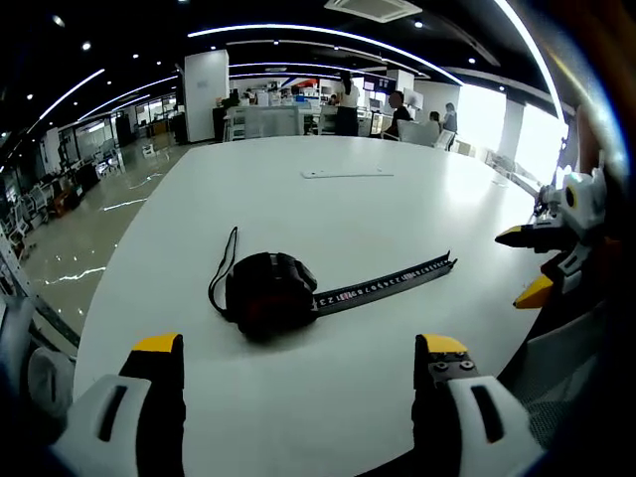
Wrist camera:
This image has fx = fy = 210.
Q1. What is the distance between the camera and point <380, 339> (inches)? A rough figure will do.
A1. 8 inches

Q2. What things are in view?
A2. Tape measure, white table, grippers, people, chairs, ceiling lights

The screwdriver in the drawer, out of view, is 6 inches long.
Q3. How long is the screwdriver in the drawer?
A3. 6 inches

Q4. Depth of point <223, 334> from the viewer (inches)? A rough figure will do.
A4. 8 inches

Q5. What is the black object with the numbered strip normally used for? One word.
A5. Measuring

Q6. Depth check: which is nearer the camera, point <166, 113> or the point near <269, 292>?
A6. the point near <269, 292>

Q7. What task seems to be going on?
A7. Handling a tape measure

